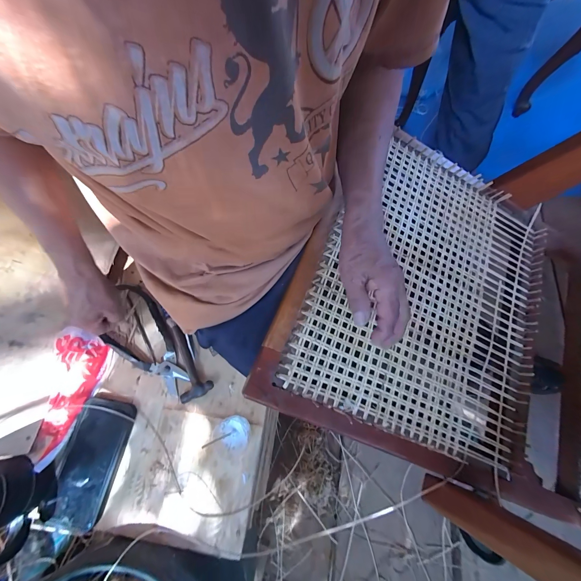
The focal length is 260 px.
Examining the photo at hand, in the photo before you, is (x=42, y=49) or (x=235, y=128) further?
(x=235, y=128)

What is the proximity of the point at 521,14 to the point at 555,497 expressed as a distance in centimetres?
83.4

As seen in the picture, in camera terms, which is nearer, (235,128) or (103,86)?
(103,86)

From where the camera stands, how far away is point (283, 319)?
0.34m

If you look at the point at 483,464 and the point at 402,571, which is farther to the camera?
the point at 402,571

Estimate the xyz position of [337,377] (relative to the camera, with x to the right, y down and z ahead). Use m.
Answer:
(0.062, 0.115, 0.340)

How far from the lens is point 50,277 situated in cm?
38.8

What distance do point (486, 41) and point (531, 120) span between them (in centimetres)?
101.7

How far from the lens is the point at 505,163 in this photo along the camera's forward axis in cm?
120.4

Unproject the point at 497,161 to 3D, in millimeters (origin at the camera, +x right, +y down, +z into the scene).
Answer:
(998, -624, 1236)

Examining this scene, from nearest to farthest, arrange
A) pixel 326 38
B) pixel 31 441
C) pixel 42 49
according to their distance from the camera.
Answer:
pixel 42 49, pixel 326 38, pixel 31 441

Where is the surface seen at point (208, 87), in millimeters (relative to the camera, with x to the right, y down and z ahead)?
(-49, -122, 155)

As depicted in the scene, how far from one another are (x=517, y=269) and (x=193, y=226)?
0.57 meters

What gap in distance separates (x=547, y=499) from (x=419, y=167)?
562mm

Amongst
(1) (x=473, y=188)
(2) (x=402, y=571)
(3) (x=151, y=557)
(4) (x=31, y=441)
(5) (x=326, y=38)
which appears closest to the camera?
(5) (x=326, y=38)

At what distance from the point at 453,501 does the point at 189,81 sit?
1.705 ft

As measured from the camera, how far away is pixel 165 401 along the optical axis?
1.367ft

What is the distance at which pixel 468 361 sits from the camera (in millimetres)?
404

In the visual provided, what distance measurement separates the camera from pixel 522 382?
42.2 centimetres

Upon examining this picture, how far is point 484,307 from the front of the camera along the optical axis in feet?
1.43

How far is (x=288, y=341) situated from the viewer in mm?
331

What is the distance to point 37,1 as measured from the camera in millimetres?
111

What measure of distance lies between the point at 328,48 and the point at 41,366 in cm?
52.0
